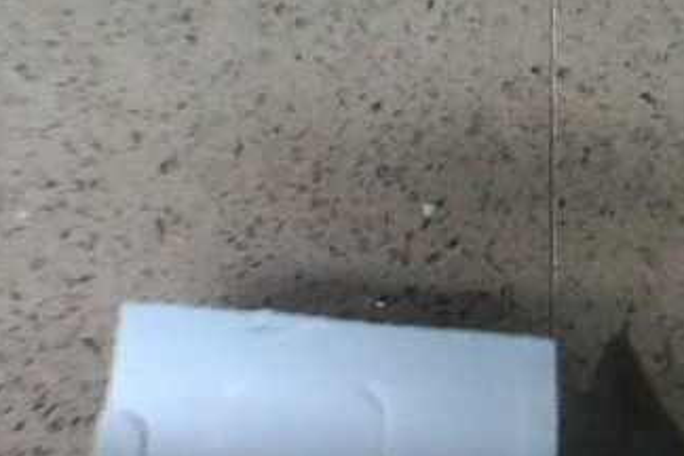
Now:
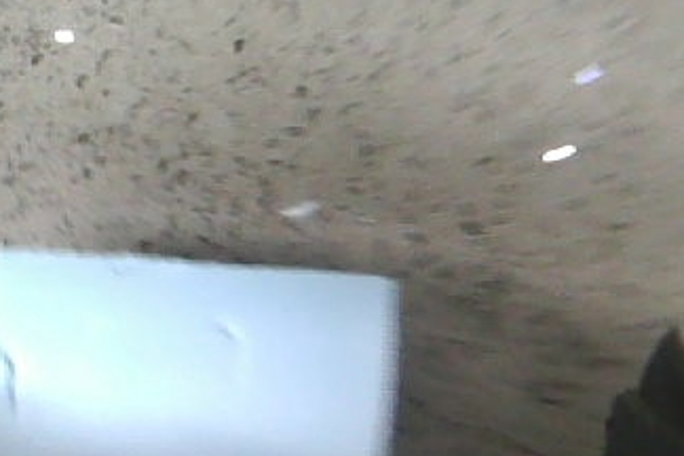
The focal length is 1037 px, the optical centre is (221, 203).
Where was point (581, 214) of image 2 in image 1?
[44, 268]
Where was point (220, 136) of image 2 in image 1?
out of view
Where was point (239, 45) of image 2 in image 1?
out of view
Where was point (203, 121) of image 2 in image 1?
out of view
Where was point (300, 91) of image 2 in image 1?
out of view
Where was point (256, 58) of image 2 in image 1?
out of view
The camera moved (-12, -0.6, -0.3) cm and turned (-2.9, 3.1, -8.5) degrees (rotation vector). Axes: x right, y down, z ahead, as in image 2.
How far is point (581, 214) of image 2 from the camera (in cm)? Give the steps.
In image 1: (44, 268)
Lens distortion: small
Without the rotation = (44, 268) rotated by (2.9, -3.1, 8.5) degrees = (-18, 185)
Shift in x = -18 - 581 = -599 px
Pixels from centre = -18 - 221 = -239 px
Depth = (focal length × move right - pixels from centre × move ahead) / shift = (1037 × (-12) - (-239) × (-0.3)) / (-599) = (-12444 - 71.7) / (-599) = -12515.7 / (-599) = 20.9 cm
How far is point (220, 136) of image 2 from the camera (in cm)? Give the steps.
In image 1: out of view, so can't triangulate
Depth ≈ 21.2 cm
